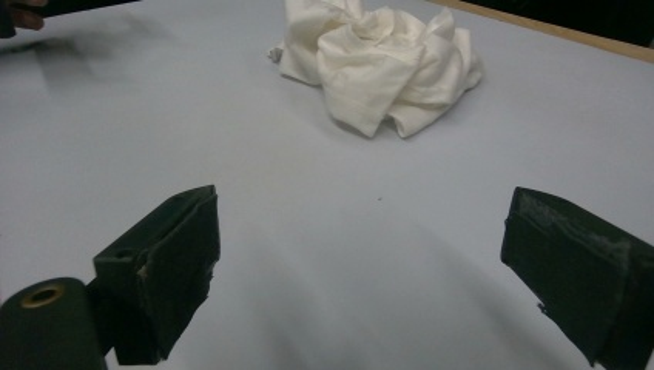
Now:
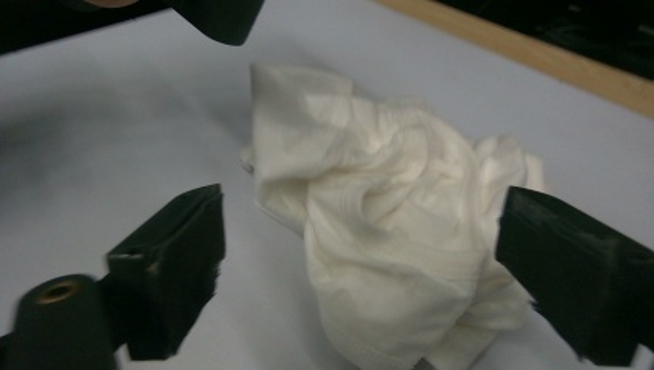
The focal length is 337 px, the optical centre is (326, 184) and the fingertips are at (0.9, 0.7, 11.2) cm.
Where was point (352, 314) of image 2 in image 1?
[345, 82]
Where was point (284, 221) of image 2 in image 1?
[300, 76]
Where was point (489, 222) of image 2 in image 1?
[429, 40]
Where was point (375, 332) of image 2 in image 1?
[359, 88]
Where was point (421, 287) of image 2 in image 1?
[386, 63]
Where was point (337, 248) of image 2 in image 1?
[336, 55]
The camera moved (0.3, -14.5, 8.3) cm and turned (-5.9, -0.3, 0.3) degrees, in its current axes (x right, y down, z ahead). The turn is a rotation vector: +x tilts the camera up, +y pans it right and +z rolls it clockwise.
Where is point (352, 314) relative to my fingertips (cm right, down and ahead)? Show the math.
In image 1: (345, 82)
Lens distortion: small
Without the rotation = (345, 82) rotated by (5.9, 0.3, -0.3) degrees = (347, 43)
Disparity in y = 43 - 314 = -271 px
Pixels from centre = 43 - 184 = -141 px
Depth = (focal length * move down - pixels from centre * move ahead) / disparity = (337 * (-14.5) - (-141) * 8.3) / (-271) = (-4886.5 - (-1170.3)) / (-271) = -3716.2 / (-271) = 13.7 cm
Right of the camera = (x - centre x) * depth / focal length = (352 - 326) * 13.7 / 337 = 1.1 cm
Down from the camera = (y - centre y) * depth / focal length = (314 - 184) * 13.7 / 337 = 5.3 cm
Offset = (right, down, depth) - fingertips = (1.1, 5.3, 13.7) - (0.9, 0.7, 11.2) = (0.2, 4.6, 2.5) cm
Between the fingers? no
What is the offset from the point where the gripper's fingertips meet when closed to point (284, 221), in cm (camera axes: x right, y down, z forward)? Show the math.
In image 1: (300, 76)
Lens distortion: small
Without the rotation = (300, 76) rotated by (5.9, 0.3, -0.3) degrees = (300, 36)
Disparity in y = 36 - 221 = -185 px
Pixels from centre = 36 - 184 = -148 px
Depth = (focal length * move down - pixels from centre * move ahead) / disparity = (337 * (-14.5) - (-148) * 8.3) / (-185) = (-4886.5 - (-1228.4)) / (-185) = -3658.1 / (-185) = 19.8 cm
Right of the camera = (x - centre x) * depth / focal length = (284 - 326) * 19.8 / 337 = -2.5 cm
Down from the camera = (y - centre y) * depth / focal length = (221 - 184) * 19.8 / 337 = 2.2 cm
Offset = (right, down, depth) - fingertips = (-2.5, 2.2, 19.8) - (0.9, 0.7, 11.2) = (-3.4, 1.5, 8.6) cm
Between the fingers? no
